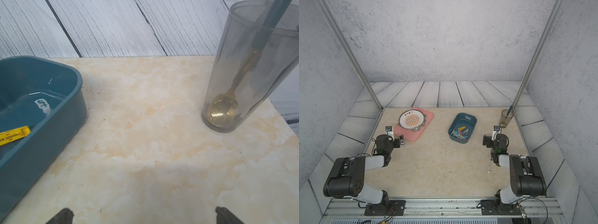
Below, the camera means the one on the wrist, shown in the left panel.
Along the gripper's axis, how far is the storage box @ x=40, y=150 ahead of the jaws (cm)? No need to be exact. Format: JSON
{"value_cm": 8}
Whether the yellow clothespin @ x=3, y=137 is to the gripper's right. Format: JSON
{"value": false}
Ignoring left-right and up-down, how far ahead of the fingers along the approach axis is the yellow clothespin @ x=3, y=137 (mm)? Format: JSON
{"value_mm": 116}
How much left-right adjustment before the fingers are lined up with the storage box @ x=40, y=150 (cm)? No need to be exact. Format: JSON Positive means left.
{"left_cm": 12}
